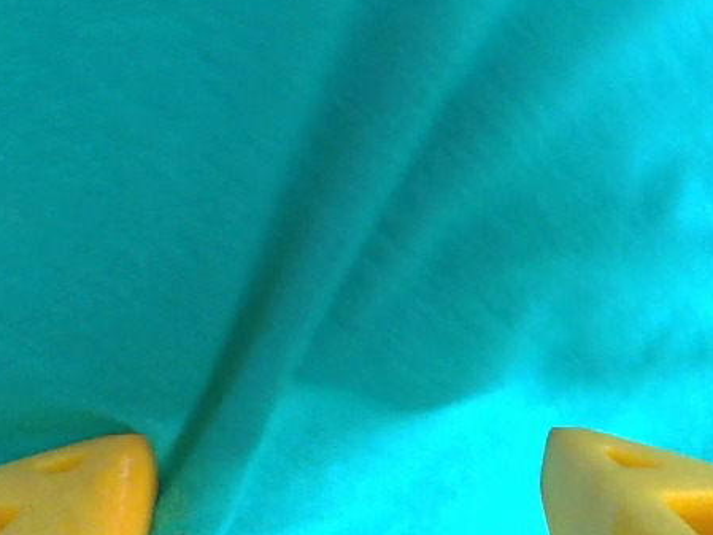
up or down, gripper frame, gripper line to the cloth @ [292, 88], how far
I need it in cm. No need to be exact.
Target offset 5 centimetres up.
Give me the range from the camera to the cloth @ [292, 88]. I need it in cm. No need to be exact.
Its depth is about 8 centimetres.
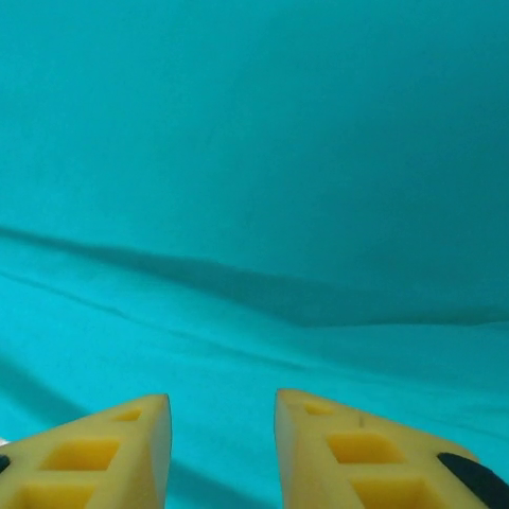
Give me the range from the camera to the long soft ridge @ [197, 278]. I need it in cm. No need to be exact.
Its depth is about 16 centimetres.
